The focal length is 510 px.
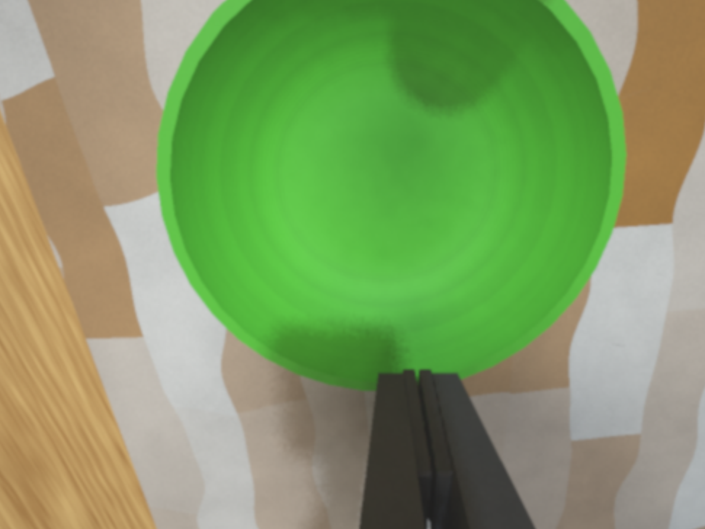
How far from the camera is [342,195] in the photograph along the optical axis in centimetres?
13.9

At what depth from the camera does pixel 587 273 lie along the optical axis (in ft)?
0.40

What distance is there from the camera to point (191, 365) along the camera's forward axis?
16.7cm

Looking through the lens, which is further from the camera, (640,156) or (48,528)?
(48,528)

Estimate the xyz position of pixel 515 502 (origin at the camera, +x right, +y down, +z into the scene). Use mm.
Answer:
(21, 30, 63)

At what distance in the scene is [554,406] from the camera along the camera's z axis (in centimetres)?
17.1

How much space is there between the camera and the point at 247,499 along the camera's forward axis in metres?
0.19

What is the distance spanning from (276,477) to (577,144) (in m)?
0.15

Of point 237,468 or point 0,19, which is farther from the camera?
point 237,468

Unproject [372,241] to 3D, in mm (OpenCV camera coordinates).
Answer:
(6, -6, 144)

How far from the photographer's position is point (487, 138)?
0.13m

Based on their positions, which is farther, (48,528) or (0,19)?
(48,528)

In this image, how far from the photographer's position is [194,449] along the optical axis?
0.18 meters

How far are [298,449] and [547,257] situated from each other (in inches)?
4.31

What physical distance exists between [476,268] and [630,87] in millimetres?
60

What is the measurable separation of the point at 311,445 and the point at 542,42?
0.14 m

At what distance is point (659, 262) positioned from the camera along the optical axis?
0.15 metres
